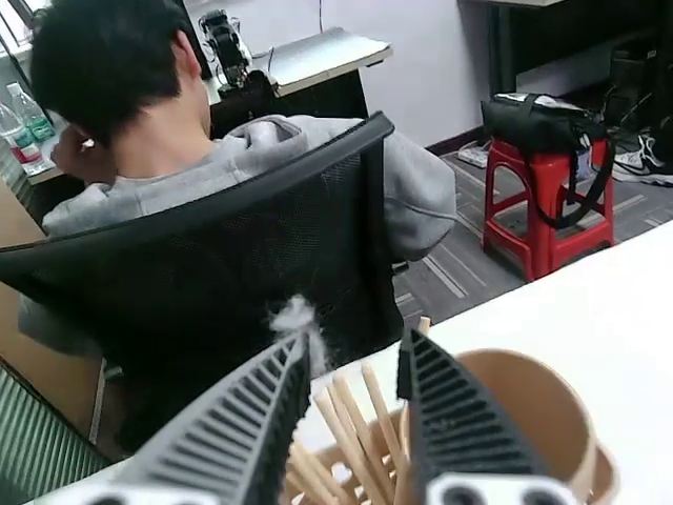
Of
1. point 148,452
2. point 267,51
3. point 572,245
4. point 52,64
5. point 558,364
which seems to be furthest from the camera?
point 267,51

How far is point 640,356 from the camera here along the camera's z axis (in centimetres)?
38.3

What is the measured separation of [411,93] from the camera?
219.8 centimetres

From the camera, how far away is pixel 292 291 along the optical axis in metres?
0.639

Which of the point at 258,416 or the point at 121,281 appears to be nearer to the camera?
the point at 258,416

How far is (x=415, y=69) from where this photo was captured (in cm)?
214.5

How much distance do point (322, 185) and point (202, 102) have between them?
203 millimetres

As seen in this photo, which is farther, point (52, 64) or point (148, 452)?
point (52, 64)

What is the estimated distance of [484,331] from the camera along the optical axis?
1.481 ft

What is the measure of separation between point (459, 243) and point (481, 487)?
1734 mm

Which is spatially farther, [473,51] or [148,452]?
[473,51]

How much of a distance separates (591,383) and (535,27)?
2.035 meters

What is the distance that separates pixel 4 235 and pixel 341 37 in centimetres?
118.9

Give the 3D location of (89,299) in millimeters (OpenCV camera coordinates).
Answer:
(-305, 55, 585)

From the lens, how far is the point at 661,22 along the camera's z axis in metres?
1.608

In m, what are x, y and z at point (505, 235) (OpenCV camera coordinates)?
(0.554, -0.063, 1.576)

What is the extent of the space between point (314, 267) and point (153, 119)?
0.871 feet

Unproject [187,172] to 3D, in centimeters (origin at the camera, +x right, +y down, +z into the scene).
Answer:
(-17.6, -9.6, 55.5)

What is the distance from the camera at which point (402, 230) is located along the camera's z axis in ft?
2.362

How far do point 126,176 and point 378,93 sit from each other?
68.61 inches

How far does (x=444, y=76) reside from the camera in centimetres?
219.8

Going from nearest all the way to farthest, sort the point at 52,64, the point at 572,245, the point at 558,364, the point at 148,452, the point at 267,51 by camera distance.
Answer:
the point at 148,452, the point at 558,364, the point at 52,64, the point at 572,245, the point at 267,51

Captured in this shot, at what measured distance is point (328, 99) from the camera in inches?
59.26
